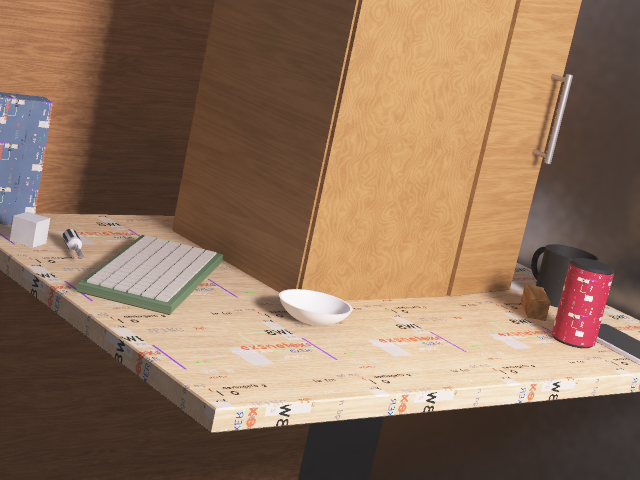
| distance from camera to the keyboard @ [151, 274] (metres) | 2.0 |
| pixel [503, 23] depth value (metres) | 2.1 |
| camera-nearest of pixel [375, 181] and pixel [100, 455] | pixel [375, 181] |
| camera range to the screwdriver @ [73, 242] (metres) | 2.1 |
